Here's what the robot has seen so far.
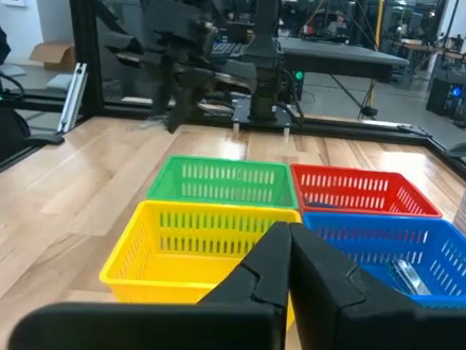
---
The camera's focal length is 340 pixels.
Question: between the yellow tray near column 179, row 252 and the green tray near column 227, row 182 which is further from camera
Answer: The green tray

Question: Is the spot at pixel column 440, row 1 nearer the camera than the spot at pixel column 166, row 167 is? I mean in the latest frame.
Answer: No

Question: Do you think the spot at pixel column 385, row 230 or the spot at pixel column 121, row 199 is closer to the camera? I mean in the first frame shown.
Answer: The spot at pixel column 385, row 230

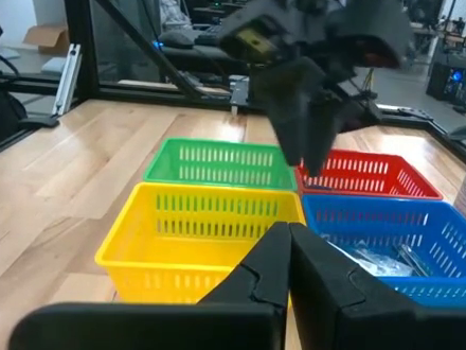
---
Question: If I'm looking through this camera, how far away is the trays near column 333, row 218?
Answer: 13.1 inches

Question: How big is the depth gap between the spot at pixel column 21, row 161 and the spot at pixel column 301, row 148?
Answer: 8.4 inches

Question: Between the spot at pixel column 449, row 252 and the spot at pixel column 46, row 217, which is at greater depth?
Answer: The spot at pixel column 46, row 217

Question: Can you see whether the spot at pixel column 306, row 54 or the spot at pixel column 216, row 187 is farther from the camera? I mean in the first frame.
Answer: The spot at pixel column 306, row 54

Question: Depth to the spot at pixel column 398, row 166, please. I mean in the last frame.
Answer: 16.7 inches

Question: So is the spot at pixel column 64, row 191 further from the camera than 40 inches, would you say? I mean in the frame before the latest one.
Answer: No

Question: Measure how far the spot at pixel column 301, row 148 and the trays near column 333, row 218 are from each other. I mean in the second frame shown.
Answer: 4.0 inches

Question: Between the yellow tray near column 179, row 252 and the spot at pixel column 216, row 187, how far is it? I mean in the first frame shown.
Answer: 4.7 inches

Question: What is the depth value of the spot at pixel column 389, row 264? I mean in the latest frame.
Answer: 12.0 inches

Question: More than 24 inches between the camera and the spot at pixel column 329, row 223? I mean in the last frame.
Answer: No

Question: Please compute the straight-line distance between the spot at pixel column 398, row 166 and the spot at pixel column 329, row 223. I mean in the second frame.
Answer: 6.2 inches

